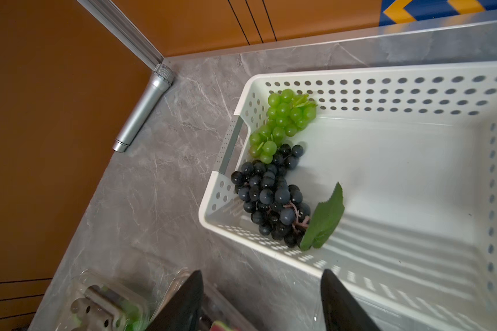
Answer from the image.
* **the white perforated plastic basket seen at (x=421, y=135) in-plane TCP correction:** Right by 20.2 cm; up by 1.3 cm
* **forward gripper travel left to the white perforated plastic basket:** 18.0 cm
* **the green leaf seen at (x=324, y=219) depth:** 20.4 cm
